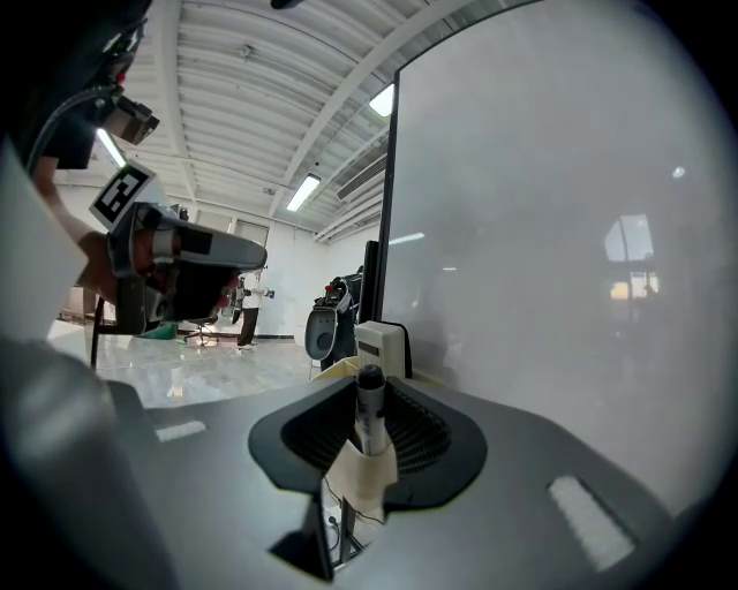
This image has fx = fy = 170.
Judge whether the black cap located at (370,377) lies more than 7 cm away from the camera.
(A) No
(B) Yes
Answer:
(B) Yes
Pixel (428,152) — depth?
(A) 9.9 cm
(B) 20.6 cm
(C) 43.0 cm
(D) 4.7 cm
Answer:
(B) 20.6 cm
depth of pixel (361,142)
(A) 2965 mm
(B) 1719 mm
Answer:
(B) 1719 mm
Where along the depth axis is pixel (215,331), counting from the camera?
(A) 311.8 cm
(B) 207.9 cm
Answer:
(A) 311.8 cm
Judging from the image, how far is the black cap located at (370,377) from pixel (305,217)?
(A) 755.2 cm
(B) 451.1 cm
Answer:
(B) 451.1 cm
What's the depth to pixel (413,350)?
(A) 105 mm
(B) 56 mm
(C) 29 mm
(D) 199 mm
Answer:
(D) 199 mm
